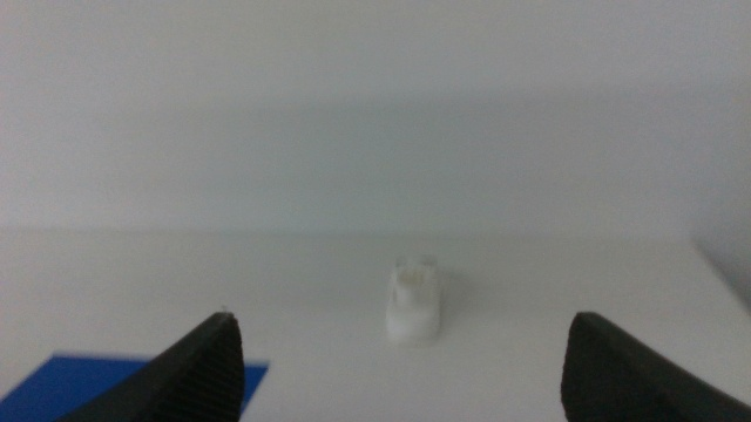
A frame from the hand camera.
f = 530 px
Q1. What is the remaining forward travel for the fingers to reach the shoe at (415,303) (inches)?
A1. That'd be 12.6 in.

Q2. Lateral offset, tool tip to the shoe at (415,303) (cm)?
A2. 2.8 cm right or so.

